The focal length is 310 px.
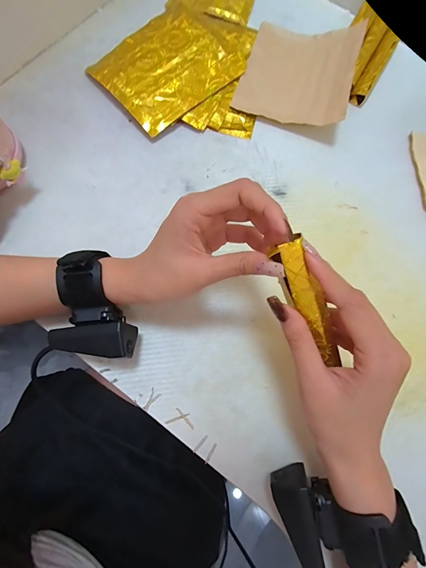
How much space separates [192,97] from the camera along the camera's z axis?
36.4cm

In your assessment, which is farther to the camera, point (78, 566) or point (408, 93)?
point (408, 93)

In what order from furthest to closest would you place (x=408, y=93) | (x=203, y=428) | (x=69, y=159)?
(x=408, y=93) > (x=69, y=159) > (x=203, y=428)

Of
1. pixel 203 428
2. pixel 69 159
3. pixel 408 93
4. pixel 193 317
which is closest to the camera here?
pixel 203 428

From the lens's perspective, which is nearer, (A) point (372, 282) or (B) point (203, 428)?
(B) point (203, 428)

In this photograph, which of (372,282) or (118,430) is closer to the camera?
(372,282)

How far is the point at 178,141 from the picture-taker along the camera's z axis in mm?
363

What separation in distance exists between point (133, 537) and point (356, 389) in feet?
1.191

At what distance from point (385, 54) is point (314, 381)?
426 millimetres

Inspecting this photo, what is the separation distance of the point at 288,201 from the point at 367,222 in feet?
0.303

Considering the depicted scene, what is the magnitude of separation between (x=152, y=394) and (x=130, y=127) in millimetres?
302

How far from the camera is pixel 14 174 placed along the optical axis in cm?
30.0

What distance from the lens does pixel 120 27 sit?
412mm

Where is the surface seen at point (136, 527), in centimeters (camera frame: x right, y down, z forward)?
(-9.5, 30.5, 38.8)

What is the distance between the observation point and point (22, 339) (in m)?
0.997

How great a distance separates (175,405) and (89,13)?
506mm

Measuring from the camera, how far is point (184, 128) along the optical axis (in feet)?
1.200

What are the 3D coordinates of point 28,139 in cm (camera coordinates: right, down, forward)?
(-21.0, -16.5, 35.3)

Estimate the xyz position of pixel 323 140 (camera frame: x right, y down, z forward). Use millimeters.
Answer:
(133, -172, 373)

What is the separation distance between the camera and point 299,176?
36.0 cm

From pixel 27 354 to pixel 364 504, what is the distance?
3.492ft

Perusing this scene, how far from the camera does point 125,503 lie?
0.392 metres

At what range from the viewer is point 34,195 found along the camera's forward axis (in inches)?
13.33
